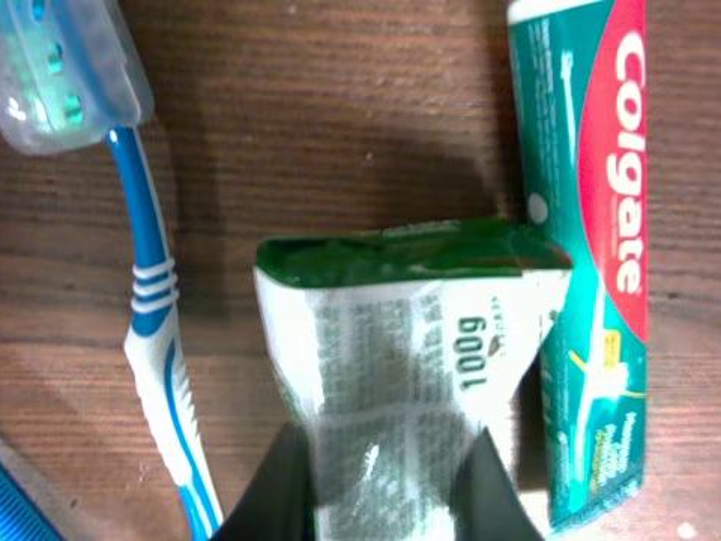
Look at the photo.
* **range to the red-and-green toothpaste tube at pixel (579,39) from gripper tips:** 8.4 cm
